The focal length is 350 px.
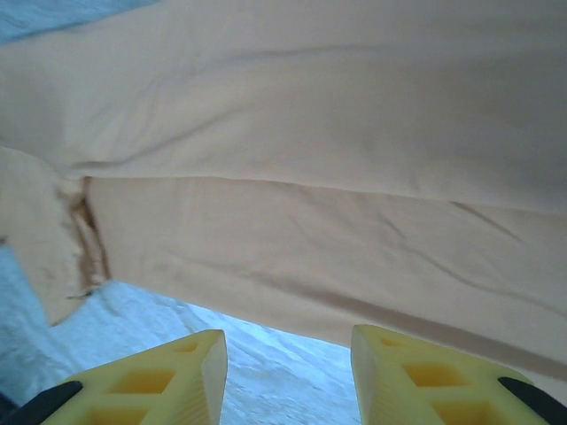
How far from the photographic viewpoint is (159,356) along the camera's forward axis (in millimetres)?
75

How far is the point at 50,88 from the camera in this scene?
302 millimetres

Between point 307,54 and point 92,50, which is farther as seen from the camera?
point 92,50

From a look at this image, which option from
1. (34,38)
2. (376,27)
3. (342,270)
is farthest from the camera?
(34,38)

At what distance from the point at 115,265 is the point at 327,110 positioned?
217 mm

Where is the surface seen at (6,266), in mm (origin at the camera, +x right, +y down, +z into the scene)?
(-311, 61, 383)

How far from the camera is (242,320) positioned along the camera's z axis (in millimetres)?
228

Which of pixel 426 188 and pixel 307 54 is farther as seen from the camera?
pixel 307 54

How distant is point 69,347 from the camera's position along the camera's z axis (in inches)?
13.32

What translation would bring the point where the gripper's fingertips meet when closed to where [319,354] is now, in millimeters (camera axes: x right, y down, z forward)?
(19, 48, 109)

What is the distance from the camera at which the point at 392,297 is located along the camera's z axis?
178 millimetres

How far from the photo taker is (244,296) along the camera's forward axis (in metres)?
0.224

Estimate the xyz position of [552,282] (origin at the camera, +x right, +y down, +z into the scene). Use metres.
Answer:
(0.113, 0.029, 0.144)

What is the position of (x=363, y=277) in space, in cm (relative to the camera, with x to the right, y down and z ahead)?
(4.2, 3.4, 18.4)

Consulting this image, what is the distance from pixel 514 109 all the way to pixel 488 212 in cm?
4.5

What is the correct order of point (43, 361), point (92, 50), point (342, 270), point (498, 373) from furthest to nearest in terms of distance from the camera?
point (43, 361) > point (92, 50) > point (342, 270) > point (498, 373)

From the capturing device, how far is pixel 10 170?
1.161 ft

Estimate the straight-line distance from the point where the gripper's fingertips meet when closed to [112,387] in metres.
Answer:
0.044

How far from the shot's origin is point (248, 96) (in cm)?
20.5

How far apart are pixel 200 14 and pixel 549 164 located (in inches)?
8.10

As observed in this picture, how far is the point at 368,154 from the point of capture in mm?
175

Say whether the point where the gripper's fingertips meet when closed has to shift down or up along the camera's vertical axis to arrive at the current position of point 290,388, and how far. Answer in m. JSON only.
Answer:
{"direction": "down", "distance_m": 0.074}

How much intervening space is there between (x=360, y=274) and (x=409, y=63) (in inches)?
4.21

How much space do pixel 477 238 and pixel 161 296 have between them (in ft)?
0.713

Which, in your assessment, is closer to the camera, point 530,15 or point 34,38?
point 530,15

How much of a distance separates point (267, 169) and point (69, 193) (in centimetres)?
20.9

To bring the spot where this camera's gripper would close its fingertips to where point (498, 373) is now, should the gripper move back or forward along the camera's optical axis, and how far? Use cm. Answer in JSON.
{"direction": "back", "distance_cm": 2.9}
